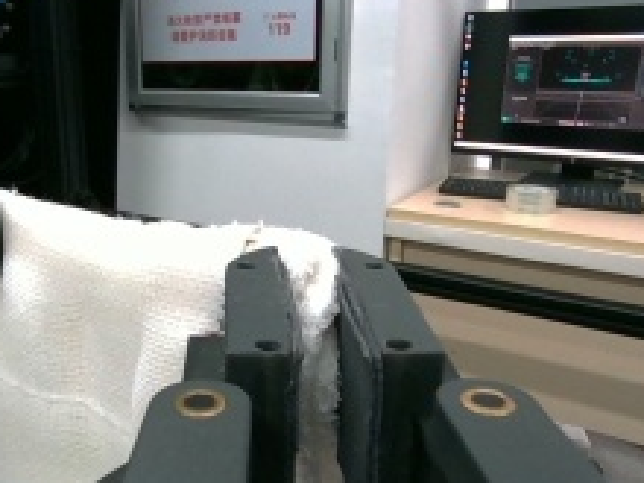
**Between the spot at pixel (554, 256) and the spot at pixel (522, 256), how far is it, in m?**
It comes to 0.058 meters.

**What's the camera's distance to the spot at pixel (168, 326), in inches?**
It's about 5.4 inches away.

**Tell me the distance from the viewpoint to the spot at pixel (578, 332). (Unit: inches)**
Estimated at 52.6 inches.

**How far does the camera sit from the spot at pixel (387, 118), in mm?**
1374 millimeters or so.

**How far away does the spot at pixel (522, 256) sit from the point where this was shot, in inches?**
51.0 inches from the camera.

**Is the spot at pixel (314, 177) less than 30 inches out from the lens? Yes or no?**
No.

